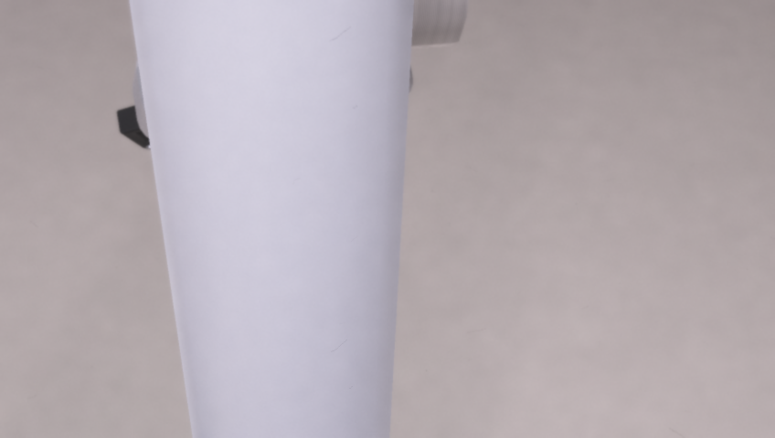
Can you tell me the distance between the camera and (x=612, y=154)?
3.840ft

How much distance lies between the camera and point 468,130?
1232 millimetres

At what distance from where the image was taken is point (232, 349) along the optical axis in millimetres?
258

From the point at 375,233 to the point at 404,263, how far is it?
0.73 meters

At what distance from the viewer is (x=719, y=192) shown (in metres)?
1.09

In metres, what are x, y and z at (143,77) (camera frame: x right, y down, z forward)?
(-0.052, -0.030, 0.226)

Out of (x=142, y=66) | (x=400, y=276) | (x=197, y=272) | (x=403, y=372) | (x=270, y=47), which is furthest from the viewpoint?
(x=400, y=276)

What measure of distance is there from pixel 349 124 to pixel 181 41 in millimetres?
38

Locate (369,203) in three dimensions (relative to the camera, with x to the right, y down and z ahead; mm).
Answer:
(-4, -3, 237)

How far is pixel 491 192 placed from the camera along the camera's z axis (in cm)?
109.2

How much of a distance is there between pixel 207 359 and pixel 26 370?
61.8 centimetres

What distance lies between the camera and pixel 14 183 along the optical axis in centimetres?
112.0

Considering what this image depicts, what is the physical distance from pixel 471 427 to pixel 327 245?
0.56m

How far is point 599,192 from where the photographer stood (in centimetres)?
109.2

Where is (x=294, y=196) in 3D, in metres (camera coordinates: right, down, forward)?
(-0.020, -0.005, 0.225)

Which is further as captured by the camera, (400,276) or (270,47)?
(400,276)

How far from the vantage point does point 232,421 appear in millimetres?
278

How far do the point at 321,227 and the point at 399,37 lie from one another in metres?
0.04

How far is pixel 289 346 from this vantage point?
0.26 metres

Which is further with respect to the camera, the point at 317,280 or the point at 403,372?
the point at 403,372

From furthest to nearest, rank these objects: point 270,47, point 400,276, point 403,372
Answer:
point 400,276 > point 403,372 > point 270,47

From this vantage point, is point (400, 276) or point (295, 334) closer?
point (295, 334)

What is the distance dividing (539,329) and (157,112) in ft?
2.24
